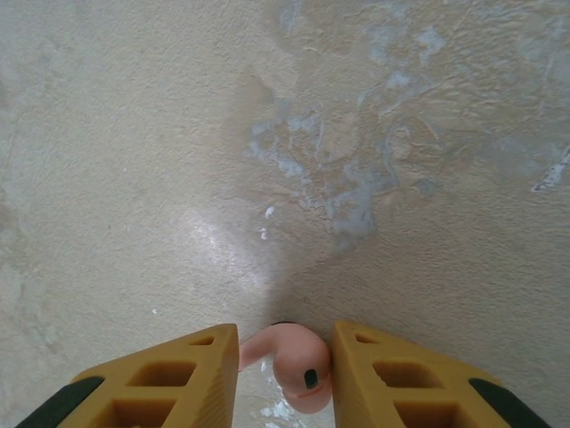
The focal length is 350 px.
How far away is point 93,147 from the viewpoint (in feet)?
0.386

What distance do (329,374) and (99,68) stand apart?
115 mm

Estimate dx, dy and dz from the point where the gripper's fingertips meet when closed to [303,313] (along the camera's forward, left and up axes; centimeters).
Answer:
(0.3, -0.5, 0.6)

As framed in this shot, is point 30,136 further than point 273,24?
Yes

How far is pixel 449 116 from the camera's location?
78 millimetres

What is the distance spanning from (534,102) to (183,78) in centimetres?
8.8

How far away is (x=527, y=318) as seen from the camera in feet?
0.253

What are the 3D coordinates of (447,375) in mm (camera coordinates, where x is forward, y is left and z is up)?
(65, -31, -31)

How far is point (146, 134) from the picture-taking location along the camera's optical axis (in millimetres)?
109

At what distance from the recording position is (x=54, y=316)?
136 millimetres

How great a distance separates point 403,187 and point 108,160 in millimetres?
93

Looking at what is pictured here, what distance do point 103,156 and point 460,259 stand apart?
11.1 centimetres

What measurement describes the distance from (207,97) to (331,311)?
0.225 feet

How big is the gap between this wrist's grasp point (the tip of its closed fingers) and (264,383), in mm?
21

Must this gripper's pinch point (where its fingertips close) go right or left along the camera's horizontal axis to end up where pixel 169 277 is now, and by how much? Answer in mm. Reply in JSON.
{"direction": "left", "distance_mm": 37}

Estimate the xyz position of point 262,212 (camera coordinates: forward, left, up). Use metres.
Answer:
(0.098, 0.006, 0.000)

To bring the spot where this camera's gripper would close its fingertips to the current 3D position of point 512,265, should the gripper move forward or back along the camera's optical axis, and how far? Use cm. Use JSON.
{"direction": "back", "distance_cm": 1.7}

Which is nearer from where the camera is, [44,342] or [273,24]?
[273,24]

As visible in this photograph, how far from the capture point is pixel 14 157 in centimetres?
13.3

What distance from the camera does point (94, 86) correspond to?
11.4cm

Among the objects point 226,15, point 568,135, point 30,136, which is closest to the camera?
point 568,135

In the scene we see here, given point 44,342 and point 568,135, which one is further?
point 44,342

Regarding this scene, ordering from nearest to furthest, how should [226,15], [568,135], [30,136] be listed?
1. [568,135]
2. [226,15]
3. [30,136]

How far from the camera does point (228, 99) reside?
0.097m

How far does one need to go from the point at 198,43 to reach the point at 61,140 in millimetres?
63

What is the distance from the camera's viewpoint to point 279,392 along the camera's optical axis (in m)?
0.103

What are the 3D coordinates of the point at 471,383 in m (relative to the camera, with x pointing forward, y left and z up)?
(0.062, -0.034, -0.031)
